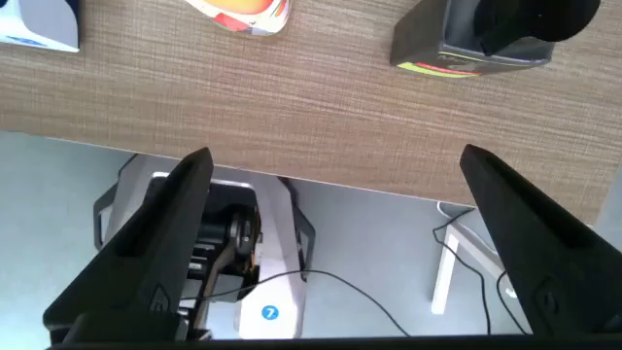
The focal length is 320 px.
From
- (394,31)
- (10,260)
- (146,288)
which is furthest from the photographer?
(10,260)

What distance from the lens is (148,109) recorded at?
0.835 feet

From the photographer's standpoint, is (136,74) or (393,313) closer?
(136,74)

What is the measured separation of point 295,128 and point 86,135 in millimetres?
174

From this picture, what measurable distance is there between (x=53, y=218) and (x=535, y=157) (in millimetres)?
1261

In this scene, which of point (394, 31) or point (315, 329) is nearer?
point (394, 31)

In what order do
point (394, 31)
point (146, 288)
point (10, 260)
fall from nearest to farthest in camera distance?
1. point (146, 288)
2. point (394, 31)
3. point (10, 260)

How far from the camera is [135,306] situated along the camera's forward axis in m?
0.065

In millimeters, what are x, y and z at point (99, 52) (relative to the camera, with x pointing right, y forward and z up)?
(-165, 245, 95)

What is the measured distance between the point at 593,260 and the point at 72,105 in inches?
12.75

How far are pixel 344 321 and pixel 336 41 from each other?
1.115 m

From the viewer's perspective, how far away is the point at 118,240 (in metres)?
0.076

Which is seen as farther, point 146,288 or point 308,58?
point 308,58

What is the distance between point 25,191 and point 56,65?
3.364 feet

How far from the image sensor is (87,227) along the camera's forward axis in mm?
1011

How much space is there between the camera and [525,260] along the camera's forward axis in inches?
3.43

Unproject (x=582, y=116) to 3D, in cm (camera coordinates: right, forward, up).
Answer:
(22.5, 26.1, 4.8)

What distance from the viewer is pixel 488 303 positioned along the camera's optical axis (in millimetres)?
1157

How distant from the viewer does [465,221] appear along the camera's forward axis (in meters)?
1.088

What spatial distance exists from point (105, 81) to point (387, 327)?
1202 millimetres

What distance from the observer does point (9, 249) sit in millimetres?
1018

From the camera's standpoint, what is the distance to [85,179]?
981 mm

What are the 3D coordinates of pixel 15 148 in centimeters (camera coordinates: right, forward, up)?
(-91.0, 96.5, 7.8)
